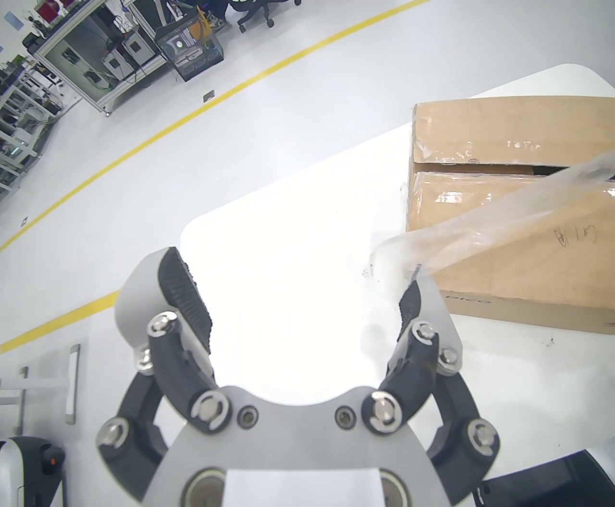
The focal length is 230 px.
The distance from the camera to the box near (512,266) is 7.7 inches.
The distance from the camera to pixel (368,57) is 59.8 inches.
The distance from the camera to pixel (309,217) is 19.0 inches.
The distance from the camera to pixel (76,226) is 77.4 inches.
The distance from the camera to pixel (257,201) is 21.4 inches.
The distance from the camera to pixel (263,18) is 88.3 inches.
